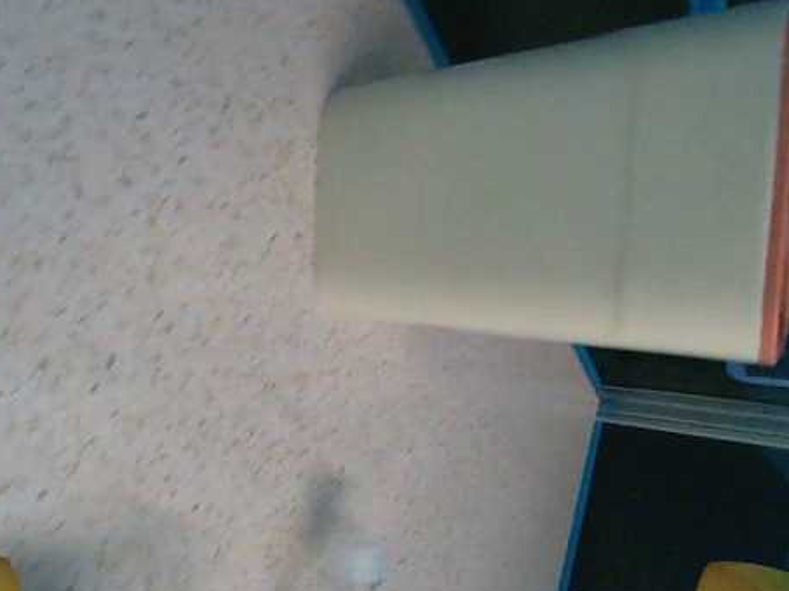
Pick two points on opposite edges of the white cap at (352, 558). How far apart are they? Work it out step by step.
Physical span: about 3.1 cm
Edges: (325, 552), (385, 567)
Span in pixels = sqrt((385 - 325)^2 + (567 - 552)^2) = 62 px
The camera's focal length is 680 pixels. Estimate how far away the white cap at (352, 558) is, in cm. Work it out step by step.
Depth = focal length * physical span / span in pixels = 680 * 3.1 / 62 = 34.0 cm
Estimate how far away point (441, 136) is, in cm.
29.6
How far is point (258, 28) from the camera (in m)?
0.296
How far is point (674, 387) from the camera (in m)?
0.828
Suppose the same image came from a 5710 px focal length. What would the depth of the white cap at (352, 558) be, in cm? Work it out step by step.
Depth = focal length * physical span / span in pixels = 5710 * 3.1 / 62 = 285.5 cm
